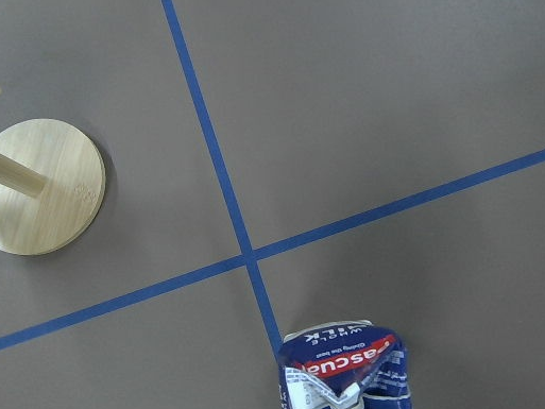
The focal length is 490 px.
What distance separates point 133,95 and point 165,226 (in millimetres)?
133

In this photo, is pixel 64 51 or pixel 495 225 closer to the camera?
pixel 495 225

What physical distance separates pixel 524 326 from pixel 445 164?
0.487 feet

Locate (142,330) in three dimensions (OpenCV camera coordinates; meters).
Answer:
(-0.109, 0.107, 0.423)

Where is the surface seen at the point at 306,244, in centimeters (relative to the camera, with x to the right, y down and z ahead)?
(2.9, 3.5, 42.9)

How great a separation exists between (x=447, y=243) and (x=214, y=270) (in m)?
0.201

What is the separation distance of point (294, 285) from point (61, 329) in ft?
0.666

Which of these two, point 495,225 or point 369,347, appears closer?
point 369,347

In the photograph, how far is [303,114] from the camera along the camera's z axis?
0.454 metres

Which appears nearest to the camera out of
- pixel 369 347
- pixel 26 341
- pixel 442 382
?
pixel 369 347

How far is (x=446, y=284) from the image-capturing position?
414mm

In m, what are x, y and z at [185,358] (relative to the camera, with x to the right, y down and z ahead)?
(-0.072, 0.128, 0.416)

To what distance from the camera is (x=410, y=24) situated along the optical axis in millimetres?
466

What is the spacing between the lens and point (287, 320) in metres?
0.417

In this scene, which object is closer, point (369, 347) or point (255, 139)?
point (369, 347)

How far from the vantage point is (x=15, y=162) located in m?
0.406

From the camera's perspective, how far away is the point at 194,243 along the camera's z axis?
0.435 m

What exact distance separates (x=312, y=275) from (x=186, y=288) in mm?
109

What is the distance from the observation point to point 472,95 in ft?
1.468

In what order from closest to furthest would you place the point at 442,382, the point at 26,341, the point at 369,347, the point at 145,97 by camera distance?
1. the point at 369,347
2. the point at 442,382
3. the point at 26,341
4. the point at 145,97

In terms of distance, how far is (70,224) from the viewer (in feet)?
1.426

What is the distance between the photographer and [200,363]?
0.414 meters

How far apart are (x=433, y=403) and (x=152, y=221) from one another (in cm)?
27.9
